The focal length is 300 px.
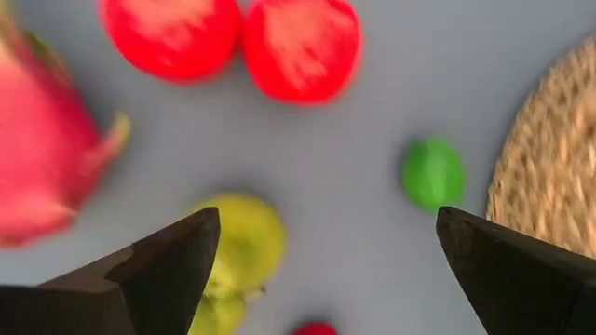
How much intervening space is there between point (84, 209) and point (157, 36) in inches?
6.29

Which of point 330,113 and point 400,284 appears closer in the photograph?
point 330,113

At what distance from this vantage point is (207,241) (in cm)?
9.4

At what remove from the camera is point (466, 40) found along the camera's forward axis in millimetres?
268

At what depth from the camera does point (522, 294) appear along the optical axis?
0.070 m

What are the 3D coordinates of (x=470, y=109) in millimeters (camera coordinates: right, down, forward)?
(163, -58, 286)

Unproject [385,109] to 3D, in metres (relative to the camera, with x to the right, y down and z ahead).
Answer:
(0.075, -0.054, 0.268)

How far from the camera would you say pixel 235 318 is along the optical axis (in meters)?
0.253

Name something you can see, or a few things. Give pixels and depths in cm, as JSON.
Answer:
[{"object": "pink dragon fruit", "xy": [37, 159], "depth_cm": 16.0}]

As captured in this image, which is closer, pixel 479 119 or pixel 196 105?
pixel 196 105

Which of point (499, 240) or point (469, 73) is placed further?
point (469, 73)

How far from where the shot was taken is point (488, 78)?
0.282 m

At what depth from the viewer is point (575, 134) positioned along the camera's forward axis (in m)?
0.224

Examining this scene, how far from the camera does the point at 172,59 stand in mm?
170

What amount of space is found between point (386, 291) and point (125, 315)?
301 millimetres

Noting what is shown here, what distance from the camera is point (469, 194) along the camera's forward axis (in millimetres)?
308

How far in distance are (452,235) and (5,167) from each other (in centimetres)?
20.7

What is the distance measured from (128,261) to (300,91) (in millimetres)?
145
